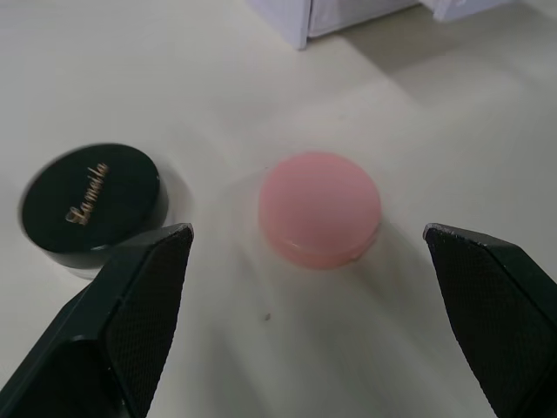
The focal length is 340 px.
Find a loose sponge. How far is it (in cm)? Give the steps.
Location: (319, 210)
Edge pixels: (258, 210), (380, 210)
Size in pixels = 380 - 258 = 122 px
True size ~ 5.4 cm
Depth = focal length * true size / size in pixels = 340 * 5.4 / 122 = 15.0 cm
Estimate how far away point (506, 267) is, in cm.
6.8
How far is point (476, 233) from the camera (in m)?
0.086
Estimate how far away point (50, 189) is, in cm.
13.5
